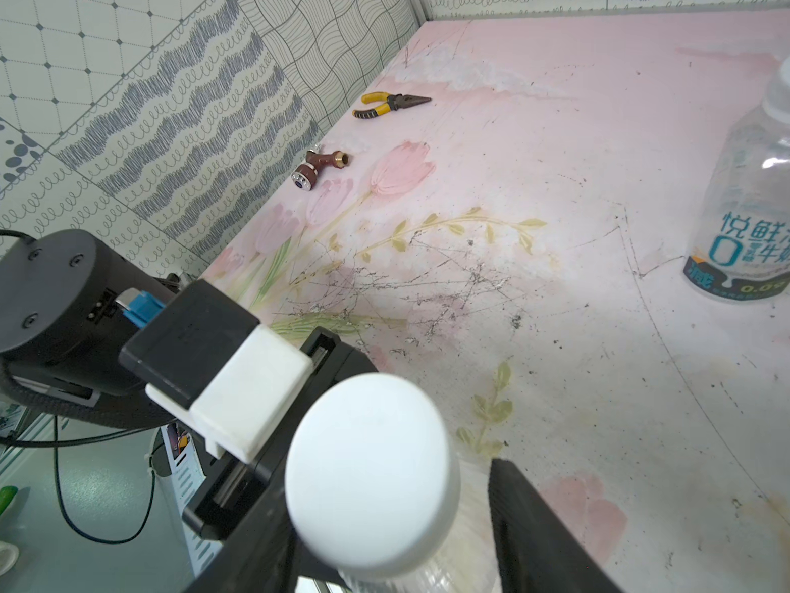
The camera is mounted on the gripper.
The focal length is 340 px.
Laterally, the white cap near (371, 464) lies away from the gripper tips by 0.2 inches to the left.
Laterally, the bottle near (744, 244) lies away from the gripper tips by 8.6 inches to the right.
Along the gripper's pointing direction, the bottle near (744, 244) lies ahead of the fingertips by 5.5 inches.
